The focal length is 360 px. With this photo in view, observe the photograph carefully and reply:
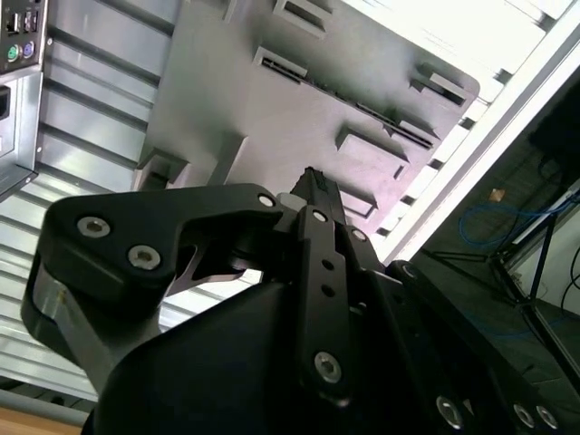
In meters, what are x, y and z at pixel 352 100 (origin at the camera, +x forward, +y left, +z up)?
(0.268, -0.047, 0.086)

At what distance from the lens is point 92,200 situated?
0.271 ft

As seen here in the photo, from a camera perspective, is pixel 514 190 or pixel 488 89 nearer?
pixel 488 89

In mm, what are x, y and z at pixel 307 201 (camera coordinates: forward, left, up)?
(145, -8, 5)

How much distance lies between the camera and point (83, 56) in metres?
0.27

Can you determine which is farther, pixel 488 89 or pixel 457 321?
pixel 488 89

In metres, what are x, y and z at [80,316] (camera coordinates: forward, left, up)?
(0.071, 0.042, -0.020)

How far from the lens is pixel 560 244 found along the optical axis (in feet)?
3.86

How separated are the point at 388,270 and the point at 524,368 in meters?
2.14

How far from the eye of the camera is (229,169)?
9.42 inches

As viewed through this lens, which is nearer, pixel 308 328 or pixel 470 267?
pixel 308 328

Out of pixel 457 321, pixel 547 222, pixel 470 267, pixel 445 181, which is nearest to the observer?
pixel 457 321

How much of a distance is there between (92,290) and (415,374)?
6.7 centimetres

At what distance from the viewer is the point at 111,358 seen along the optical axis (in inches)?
2.57

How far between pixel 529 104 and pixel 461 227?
1.12 meters

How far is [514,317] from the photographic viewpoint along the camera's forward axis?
1.57 meters

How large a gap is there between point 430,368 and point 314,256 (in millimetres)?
38

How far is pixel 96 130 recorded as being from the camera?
0.978 feet

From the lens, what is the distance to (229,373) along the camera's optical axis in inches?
2.53

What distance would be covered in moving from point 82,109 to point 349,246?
26.9 centimetres

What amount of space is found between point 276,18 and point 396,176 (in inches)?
5.79

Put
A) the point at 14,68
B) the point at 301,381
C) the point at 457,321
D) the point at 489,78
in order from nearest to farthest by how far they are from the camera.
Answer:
the point at 301,381
the point at 457,321
the point at 14,68
the point at 489,78

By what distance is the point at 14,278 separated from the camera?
1.306 ft
